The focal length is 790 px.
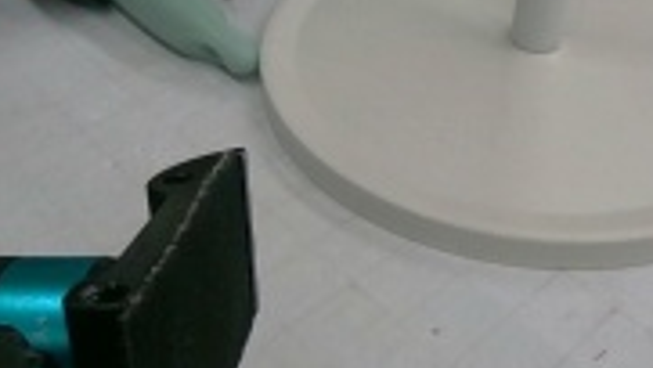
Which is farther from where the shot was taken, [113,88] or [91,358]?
[113,88]

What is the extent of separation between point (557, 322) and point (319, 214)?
0.081 m

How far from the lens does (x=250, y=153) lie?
273mm

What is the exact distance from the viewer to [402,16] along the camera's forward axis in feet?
1.027

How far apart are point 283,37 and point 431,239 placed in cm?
11.1

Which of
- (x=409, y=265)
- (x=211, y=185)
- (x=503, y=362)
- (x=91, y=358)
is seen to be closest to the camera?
(x=91, y=358)

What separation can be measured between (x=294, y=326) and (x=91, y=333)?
15.3 centimetres

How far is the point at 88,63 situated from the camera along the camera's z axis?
318 millimetres

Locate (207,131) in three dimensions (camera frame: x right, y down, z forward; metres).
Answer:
(-0.041, -0.019, 0.283)

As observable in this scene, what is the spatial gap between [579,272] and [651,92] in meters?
0.083

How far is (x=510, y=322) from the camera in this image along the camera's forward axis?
215 mm

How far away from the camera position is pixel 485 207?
0.233 meters

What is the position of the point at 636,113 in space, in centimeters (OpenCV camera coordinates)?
(10.7, -2.4, 26.1)

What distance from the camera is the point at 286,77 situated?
0.935 ft

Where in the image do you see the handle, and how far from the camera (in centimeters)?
(171, 1), 31.3 centimeters

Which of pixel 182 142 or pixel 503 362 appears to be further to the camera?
pixel 182 142

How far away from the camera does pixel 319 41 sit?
302mm

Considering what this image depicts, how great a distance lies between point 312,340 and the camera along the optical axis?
8.48 inches
